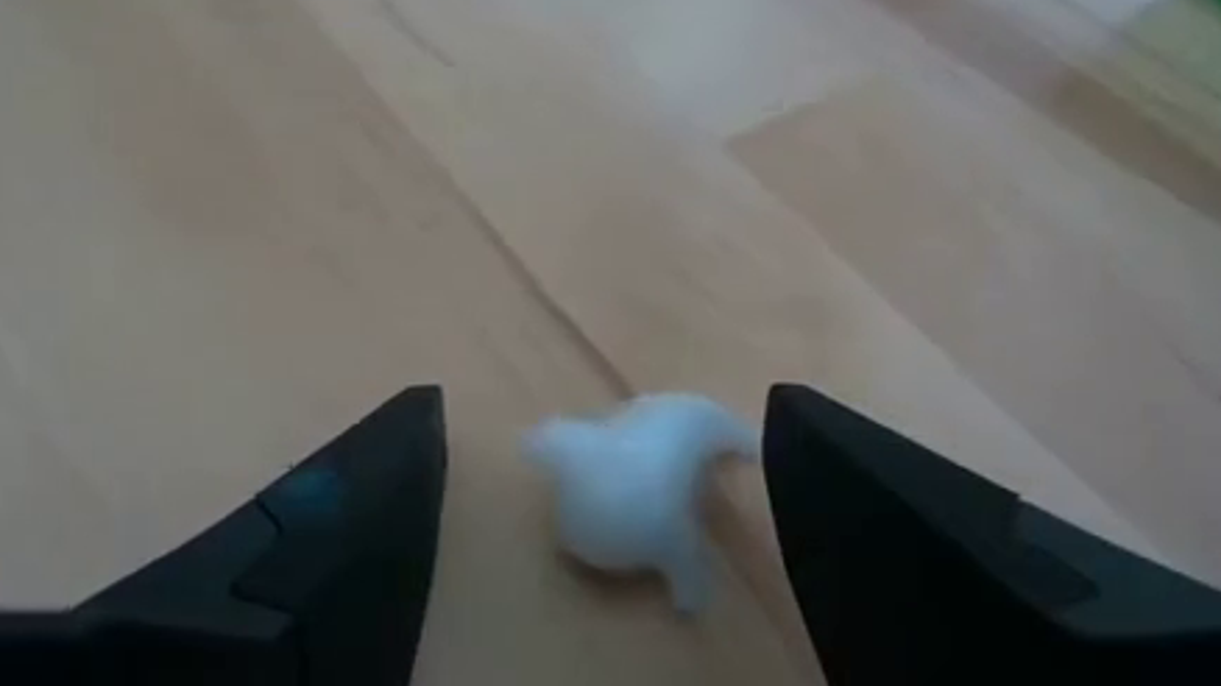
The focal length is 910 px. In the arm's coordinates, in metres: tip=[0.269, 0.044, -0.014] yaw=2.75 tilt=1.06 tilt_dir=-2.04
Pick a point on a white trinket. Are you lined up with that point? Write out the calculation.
White trinket: at (642, 486)
Where the gripper would land, going straight down: (604, 437)
Error right in the picture: about 0.004 m
Error up in the picture: about -0.007 m
Picture right, in the arm's axes = (cos(yaw), sin(yaw)) = (cos(2.75), sin(2.75)) = (-0.924, 0.382)
Picture up, in the arm's axes = (-sin(yaw), cos(yaw)) = (-0.382, -0.924)
Move = error right * picture right + error up * picture up = 0.004 * (-0.924, 0.382) + (-0.007) * (-0.382, -0.924) = (-0.001, 0.008) m
Goal = tip + move = (0.269, 0.044) + (-0.001, 0.008) = (0.268, 0.052) m
Length of the move = sqrt((-0.001)^2 + 0.008^2) = 0.008 m
Lined up (within 0.02 m)? 0.008 < 0.02, so yes
